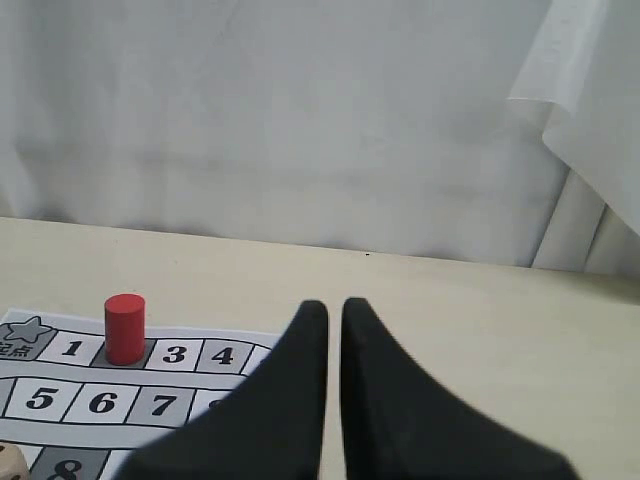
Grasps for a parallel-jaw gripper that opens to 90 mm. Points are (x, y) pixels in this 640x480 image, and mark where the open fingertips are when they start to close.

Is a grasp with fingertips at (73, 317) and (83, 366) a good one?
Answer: No

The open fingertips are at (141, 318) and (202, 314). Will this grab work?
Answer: No

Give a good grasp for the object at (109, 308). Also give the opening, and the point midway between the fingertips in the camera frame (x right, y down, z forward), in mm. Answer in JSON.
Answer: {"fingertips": [[91, 335], [157, 329]], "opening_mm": 55, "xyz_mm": [-176, 102, 451]}

